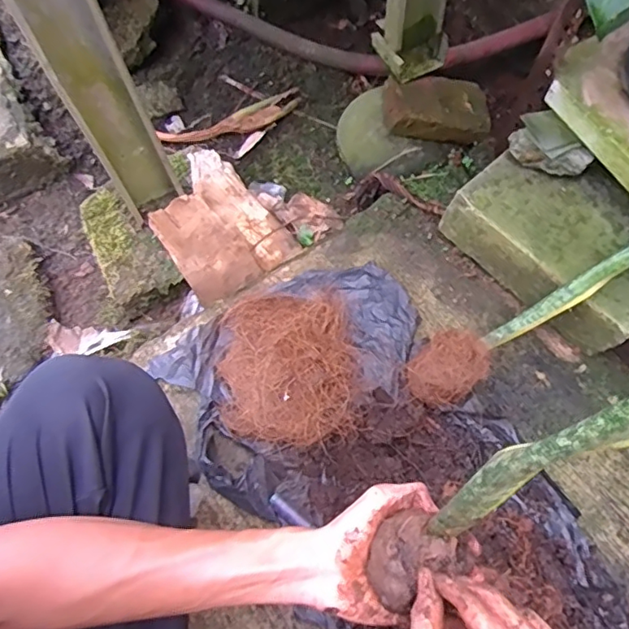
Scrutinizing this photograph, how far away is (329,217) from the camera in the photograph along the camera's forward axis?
0.845m

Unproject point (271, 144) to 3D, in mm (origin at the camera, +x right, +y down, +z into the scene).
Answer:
(-71, -284, 908)

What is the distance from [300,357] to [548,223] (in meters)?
0.346

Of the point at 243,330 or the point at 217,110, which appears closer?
the point at 243,330

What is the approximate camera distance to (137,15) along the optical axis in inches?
37.47

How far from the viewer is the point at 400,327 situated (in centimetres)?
68.0

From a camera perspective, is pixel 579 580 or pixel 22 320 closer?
pixel 579 580

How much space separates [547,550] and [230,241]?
532 millimetres

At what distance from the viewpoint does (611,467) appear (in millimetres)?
611

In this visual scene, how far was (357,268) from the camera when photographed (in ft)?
2.295

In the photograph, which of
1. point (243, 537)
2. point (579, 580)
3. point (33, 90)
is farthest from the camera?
point (33, 90)

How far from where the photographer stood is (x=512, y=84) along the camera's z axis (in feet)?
3.305

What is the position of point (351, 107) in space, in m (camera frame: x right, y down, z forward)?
(0.059, -0.333, 0.875)

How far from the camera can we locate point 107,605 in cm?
36.5

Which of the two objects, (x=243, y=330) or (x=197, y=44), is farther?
(x=197, y=44)

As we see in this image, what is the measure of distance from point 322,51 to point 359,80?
8.4 cm

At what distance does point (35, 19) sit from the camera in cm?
53.9

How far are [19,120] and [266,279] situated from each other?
49.6 cm

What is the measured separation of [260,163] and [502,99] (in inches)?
18.92

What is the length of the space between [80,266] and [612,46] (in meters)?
0.782

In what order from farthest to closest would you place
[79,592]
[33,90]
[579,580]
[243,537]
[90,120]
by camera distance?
[33,90] → [90,120] → [579,580] → [243,537] → [79,592]

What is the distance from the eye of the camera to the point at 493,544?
55.3 centimetres

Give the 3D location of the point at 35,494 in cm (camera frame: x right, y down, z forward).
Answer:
(-20.3, 13.1, 39.5)
